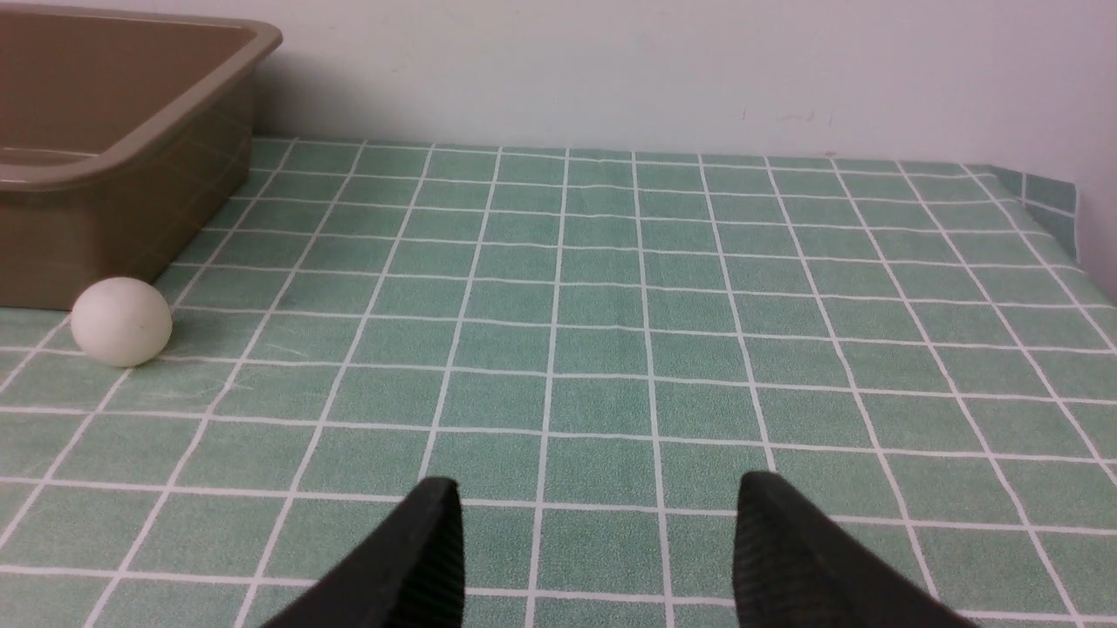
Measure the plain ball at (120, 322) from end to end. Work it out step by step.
Actual span ≈ 4.0 cm
Edges: (120, 277), (120, 366)
Span in pixels = 366 − 277 = 89 px
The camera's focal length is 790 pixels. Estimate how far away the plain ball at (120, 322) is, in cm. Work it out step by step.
Depth = focal length × actual span / span in pixels = 790 × 4.0 / 89 = 35.5 cm
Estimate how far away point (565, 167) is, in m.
0.555
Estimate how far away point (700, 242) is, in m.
0.477
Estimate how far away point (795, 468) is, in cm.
33.0
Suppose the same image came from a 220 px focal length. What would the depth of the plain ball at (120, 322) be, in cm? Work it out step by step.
Depth = focal length × actual span / span in pixels = 220 × 4.0 / 89 = 9.9 cm
